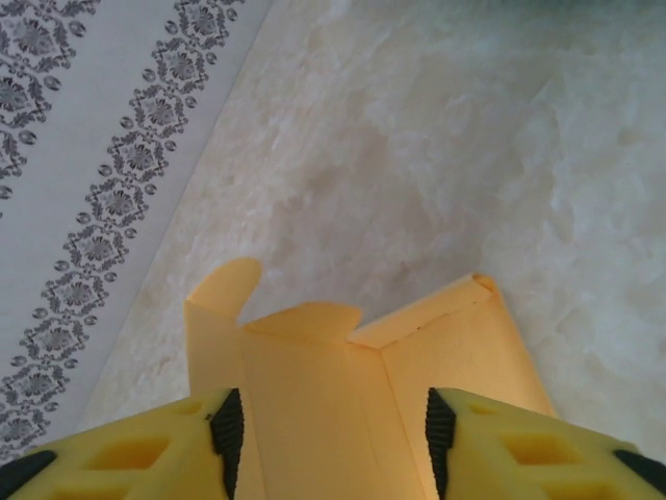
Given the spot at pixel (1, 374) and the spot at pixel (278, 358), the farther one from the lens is the spot at pixel (1, 374).
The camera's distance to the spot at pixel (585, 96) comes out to 10.8 inches.
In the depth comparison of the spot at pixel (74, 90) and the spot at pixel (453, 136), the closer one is the spot at pixel (453, 136).
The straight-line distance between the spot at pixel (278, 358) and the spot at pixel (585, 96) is 10.4 inches.
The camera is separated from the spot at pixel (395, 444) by 10.5 inches.
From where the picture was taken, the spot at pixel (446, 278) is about 11.8 inches away.
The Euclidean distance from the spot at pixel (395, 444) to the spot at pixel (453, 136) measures 9.1 inches.
